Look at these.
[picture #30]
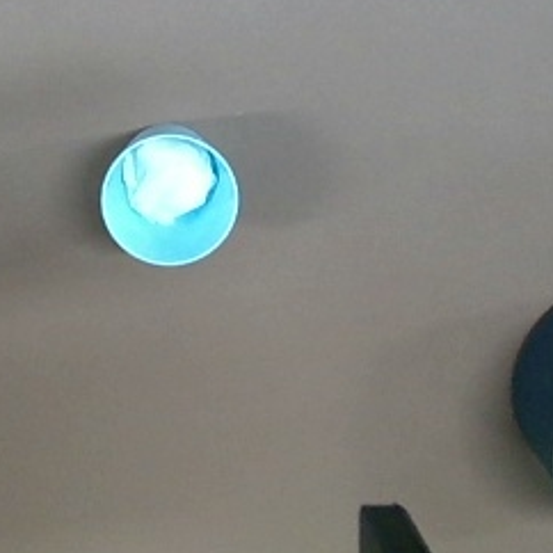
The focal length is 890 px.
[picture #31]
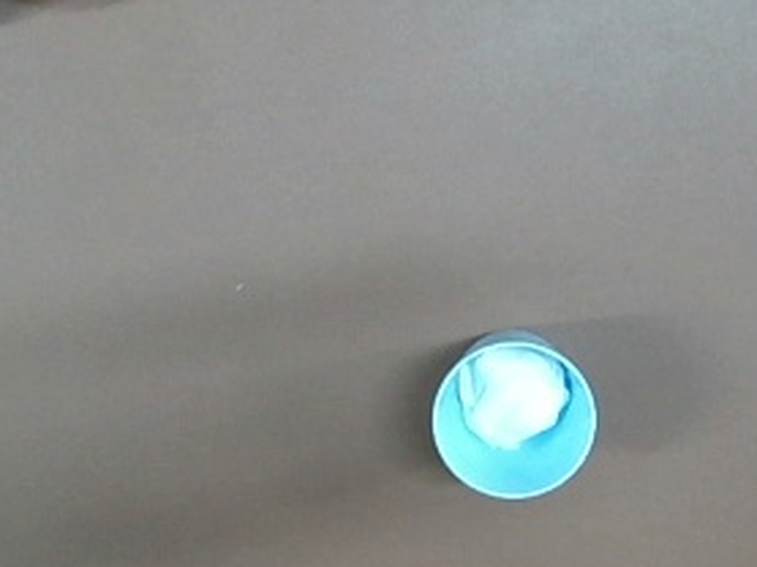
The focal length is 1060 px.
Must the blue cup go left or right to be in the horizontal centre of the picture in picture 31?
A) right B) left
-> B)
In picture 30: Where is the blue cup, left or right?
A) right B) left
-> B)
